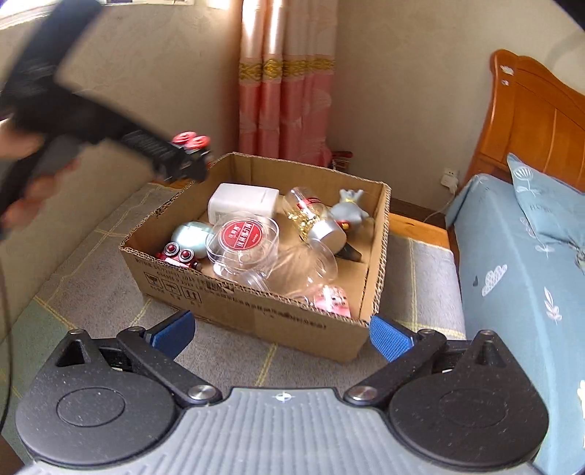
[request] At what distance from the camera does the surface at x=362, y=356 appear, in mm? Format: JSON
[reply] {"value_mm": 253}
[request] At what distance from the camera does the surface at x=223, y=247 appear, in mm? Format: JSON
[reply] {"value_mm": 279}
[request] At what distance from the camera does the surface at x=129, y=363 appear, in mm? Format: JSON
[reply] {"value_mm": 78}
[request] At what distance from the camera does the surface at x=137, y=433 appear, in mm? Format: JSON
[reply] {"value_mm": 38}
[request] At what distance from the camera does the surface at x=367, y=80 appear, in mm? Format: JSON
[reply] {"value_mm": 1024}
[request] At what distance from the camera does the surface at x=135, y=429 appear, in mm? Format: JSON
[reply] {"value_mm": 40}
